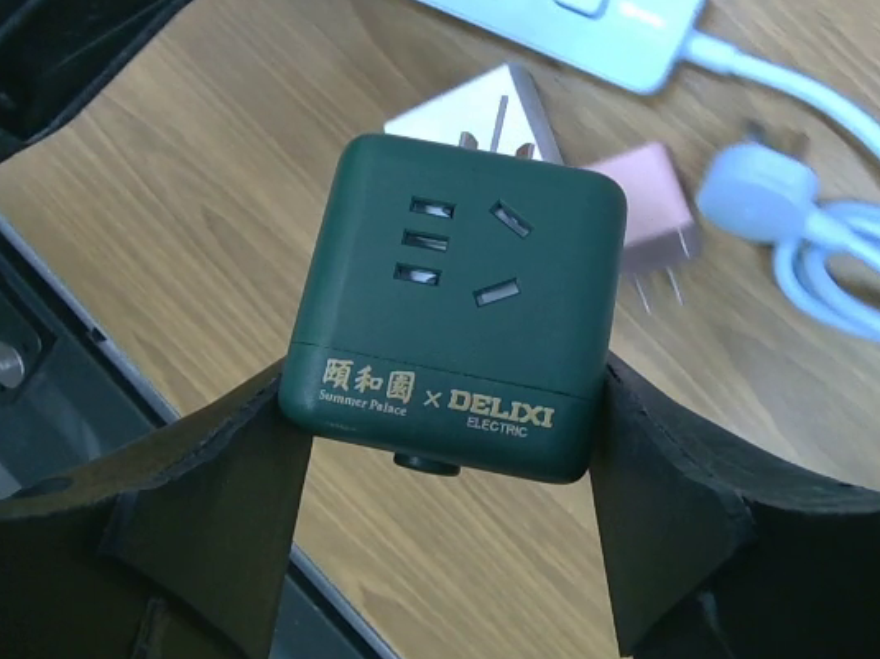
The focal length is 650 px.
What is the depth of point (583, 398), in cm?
11.1
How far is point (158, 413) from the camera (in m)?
0.384
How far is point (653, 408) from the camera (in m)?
0.103
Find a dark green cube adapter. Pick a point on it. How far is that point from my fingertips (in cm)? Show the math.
Where the fingertips would meet: pixel (449, 362), depth ≈ 14.9 cm
Dark green cube adapter: pixel (448, 347), depth ≈ 11.1 cm
Ahead = object depth − fingertip depth = 11.1 − 14.9 = -3.8 cm
Right of the fingertips ≈ 0.1 cm
Down from the fingertips ≈ -0.7 cm
Distance = √(ahead² + right² + down²) = √((-3.8)² + 0.1² + (-0.7)²) = 3.9 cm
